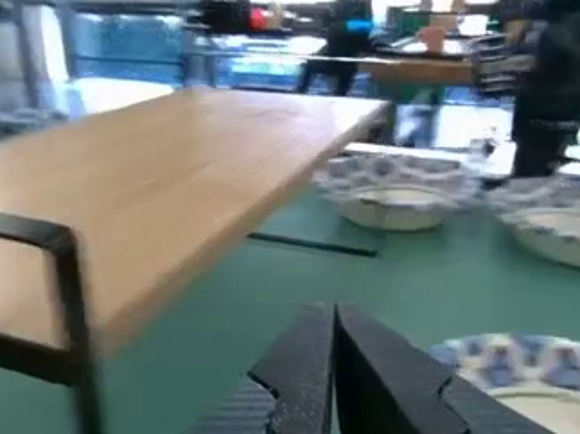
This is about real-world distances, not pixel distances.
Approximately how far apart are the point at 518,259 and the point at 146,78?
3220mm

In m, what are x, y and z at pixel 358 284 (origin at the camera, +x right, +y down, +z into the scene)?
(0.062, 0.062, 0.535)

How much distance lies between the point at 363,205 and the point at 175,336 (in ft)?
0.905

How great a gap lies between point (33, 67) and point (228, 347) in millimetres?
3614

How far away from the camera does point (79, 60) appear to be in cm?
358.1

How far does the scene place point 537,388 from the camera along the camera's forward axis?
1.173ft

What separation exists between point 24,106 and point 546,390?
376.5 cm

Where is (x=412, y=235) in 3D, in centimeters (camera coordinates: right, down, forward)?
(13.3, 2.1, 63.7)

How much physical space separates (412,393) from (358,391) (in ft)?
0.045

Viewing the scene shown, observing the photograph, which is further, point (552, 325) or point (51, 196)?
point (552, 325)

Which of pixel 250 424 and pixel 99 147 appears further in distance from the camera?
pixel 99 147

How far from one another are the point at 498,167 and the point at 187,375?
543 millimetres

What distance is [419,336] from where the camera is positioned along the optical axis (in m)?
0.457

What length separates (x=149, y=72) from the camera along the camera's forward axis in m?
3.466

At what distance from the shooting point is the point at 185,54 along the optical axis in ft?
11.027

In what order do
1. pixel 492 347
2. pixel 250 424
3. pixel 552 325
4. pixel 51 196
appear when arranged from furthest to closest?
1. pixel 552 325
2. pixel 492 347
3. pixel 51 196
4. pixel 250 424

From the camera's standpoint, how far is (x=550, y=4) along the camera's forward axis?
59.9 centimetres

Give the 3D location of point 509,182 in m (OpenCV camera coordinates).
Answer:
(0.261, -0.041, 0.699)

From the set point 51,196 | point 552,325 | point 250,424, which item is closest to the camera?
point 250,424

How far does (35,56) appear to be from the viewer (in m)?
3.549

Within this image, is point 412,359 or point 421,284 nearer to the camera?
point 412,359

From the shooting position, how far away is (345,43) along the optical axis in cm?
265.0

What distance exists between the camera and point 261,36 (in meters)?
3.174
